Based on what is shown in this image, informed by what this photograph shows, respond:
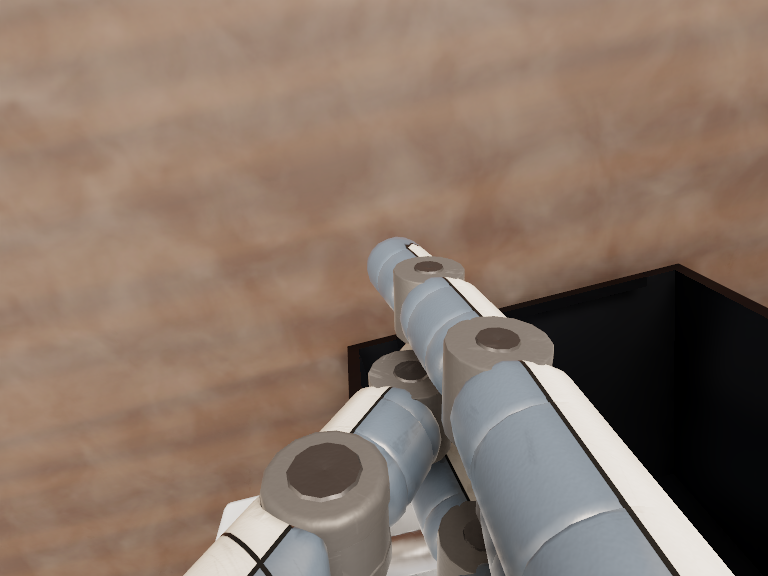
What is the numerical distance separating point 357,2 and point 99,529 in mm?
425

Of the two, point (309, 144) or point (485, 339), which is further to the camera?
point (309, 144)

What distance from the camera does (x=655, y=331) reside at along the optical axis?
345mm

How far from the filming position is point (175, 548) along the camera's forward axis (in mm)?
394

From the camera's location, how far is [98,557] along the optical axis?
0.391m

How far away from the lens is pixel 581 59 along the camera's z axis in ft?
0.915

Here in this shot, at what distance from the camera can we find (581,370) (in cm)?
35.2

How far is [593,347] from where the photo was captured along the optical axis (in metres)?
0.346

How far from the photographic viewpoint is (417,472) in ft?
0.301

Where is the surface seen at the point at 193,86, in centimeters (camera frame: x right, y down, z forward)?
(-10.7, -11.3, 26.7)

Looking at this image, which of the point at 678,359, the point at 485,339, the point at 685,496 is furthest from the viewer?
the point at 685,496

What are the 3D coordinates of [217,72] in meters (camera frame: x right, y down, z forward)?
(-0.093, -0.120, 0.265)

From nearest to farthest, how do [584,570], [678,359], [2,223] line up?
[584,570] → [2,223] → [678,359]

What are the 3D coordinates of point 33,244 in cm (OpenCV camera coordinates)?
(-21.4, -2.7, 29.2)

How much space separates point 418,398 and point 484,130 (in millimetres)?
230

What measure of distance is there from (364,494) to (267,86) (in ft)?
0.825

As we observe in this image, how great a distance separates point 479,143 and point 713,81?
0.147m

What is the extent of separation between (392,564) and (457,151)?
0.227 m

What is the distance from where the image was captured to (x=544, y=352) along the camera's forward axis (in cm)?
7.4

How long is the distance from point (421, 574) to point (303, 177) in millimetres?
218

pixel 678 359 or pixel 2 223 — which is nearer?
pixel 2 223

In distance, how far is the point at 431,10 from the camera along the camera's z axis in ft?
0.862
